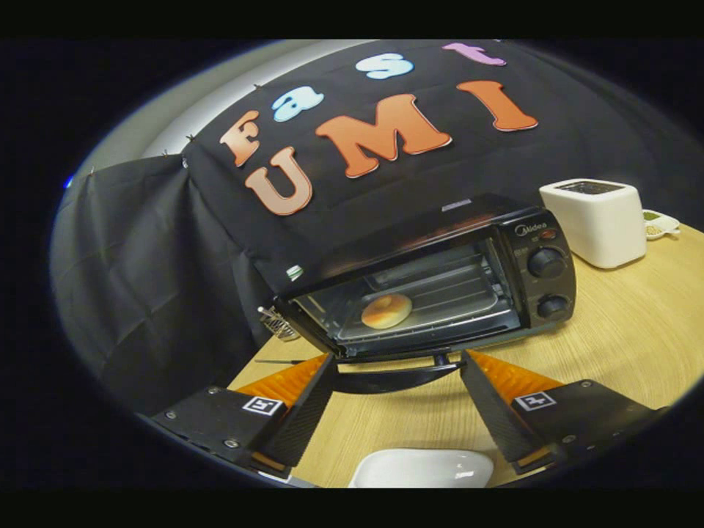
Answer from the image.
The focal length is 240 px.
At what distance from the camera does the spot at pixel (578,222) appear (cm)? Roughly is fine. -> 25 cm
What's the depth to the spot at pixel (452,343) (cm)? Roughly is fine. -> 26 cm
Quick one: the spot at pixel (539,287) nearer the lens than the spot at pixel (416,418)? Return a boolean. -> true
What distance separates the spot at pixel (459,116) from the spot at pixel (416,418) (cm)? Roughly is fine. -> 77 cm
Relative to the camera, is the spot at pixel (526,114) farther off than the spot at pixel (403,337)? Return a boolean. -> true
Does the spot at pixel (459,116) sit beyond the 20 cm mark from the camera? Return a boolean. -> true
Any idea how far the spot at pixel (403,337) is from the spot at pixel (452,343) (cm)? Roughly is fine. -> 7 cm
